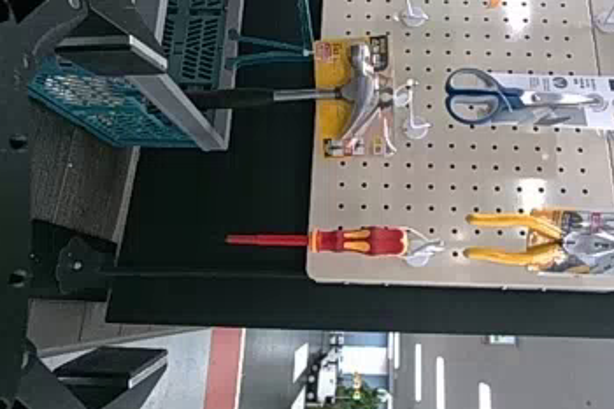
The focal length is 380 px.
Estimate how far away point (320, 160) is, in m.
0.51
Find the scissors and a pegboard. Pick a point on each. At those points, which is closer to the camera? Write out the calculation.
Scissors: pixel (479, 99), depth: about 44.2 cm
Pegboard: pixel (490, 171), depth: about 50.5 cm
Compare the depths: 44.2 < 50.5
Closer: scissors
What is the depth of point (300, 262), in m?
0.52
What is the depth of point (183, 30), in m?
0.54
